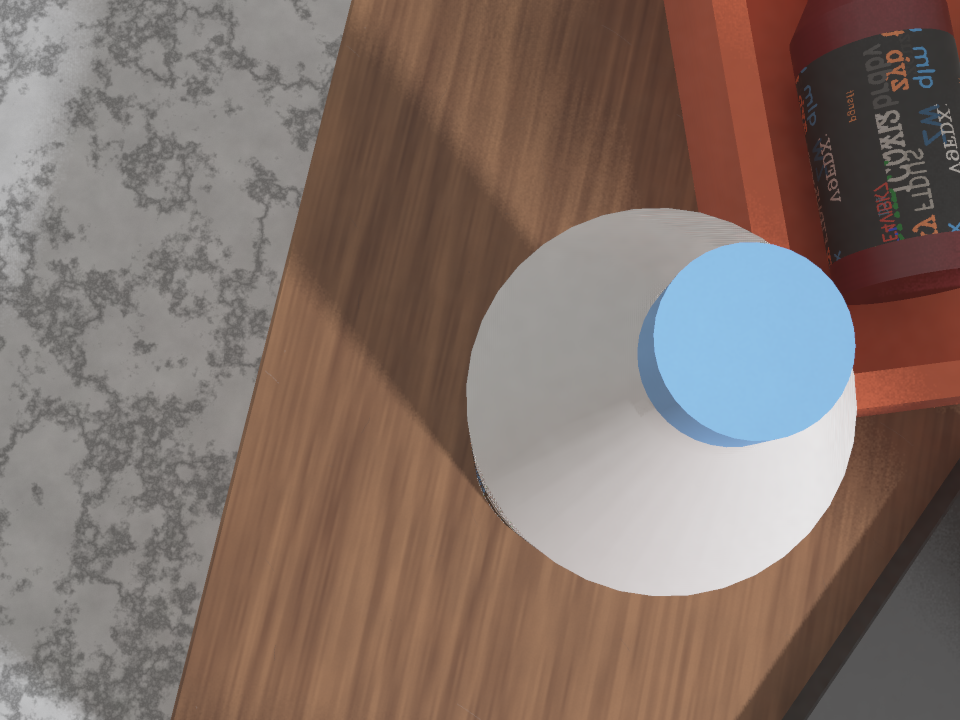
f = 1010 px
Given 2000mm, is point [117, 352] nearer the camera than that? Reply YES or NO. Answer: YES.
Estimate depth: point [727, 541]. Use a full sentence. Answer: The camera sees point [727, 541] at a depth of 203mm.
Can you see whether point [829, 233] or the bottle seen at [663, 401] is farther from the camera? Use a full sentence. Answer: For point [829, 233] versus the bottle seen at [663, 401], the deeper object is point [829, 233].
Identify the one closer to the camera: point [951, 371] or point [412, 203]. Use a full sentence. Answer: When point [951, 371] and point [412, 203] are compared by distance to the camera, the closer is point [951, 371].
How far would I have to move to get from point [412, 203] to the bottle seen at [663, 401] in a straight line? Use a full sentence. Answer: The distance separating point [412, 203] and the bottle seen at [663, 401] is roughly 334mm.
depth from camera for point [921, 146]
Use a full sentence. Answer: Point [921, 146] lies at roughly 407mm from the camera.
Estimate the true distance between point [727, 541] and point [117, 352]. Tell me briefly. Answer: Straight-line distance, point [727, 541] to point [117, 352]: 977mm.
